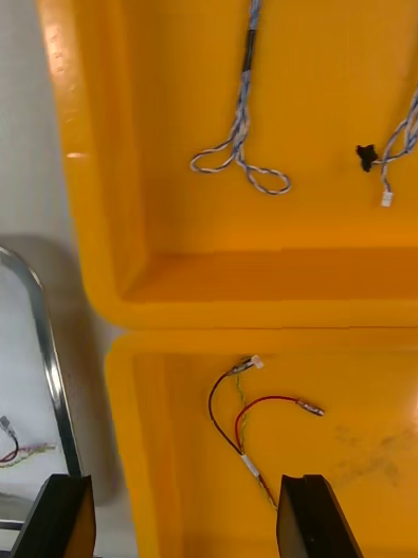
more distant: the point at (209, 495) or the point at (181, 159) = The point at (209, 495).
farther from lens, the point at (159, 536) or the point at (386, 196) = The point at (159, 536).
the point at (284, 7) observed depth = 21.7 centimetres.
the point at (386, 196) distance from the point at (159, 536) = 26.9 centimetres.
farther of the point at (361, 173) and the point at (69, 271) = The point at (69, 271).
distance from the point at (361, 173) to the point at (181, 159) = 10.5 centimetres.
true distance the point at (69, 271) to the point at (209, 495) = 22.0 centimetres.
